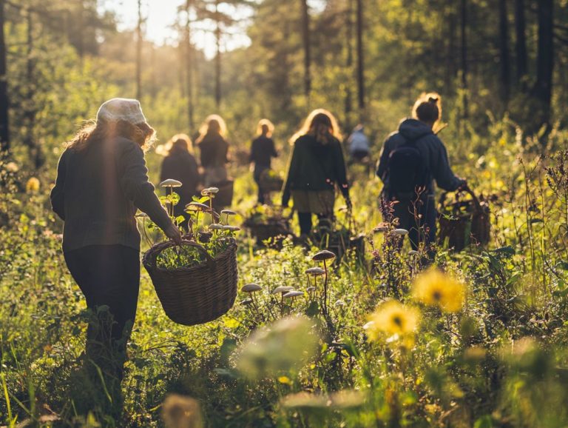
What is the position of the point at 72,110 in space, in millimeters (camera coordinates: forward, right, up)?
(19422, -6483, 3157)

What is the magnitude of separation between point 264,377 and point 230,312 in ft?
4.82

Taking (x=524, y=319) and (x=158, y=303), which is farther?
(x=158, y=303)

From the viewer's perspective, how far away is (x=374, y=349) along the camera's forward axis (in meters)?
3.86

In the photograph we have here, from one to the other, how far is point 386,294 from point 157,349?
1730 mm

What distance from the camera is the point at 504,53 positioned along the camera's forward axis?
27.2 meters

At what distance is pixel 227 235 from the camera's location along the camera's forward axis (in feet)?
15.4

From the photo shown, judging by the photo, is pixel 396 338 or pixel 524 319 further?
pixel 524 319

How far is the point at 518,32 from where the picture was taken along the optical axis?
81.6ft

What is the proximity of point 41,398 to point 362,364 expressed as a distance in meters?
2.12

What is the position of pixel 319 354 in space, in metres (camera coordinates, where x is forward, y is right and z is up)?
(3.96, 0.22, -0.87)

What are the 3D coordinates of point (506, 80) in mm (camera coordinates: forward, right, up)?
(26891, 9415, 5655)

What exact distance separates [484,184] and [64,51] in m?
18.1

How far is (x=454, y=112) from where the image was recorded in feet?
61.0

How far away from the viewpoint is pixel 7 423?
4.12 meters

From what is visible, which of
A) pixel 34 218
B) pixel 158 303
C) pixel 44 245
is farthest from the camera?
pixel 34 218

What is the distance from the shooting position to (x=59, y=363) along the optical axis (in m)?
4.52

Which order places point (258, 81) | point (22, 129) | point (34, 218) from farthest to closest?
1. point (258, 81)
2. point (22, 129)
3. point (34, 218)

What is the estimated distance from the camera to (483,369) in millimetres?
3512

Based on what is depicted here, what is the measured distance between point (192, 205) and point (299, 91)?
127 ft

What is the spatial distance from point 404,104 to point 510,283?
25217 millimetres

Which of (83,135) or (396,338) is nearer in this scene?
(396,338)

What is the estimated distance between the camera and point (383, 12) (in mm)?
39594
